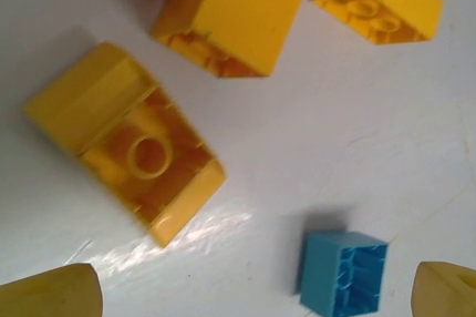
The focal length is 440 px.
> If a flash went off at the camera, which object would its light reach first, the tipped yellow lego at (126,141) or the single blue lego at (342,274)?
The tipped yellow lego.
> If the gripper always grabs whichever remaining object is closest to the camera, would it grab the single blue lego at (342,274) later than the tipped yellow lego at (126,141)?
Yes.
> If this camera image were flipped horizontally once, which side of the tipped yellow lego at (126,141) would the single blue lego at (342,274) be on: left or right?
Left.
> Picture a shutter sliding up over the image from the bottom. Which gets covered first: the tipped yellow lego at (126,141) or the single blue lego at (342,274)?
The single blue lego.
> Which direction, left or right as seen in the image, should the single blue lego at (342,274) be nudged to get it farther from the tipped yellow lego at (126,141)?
Right.
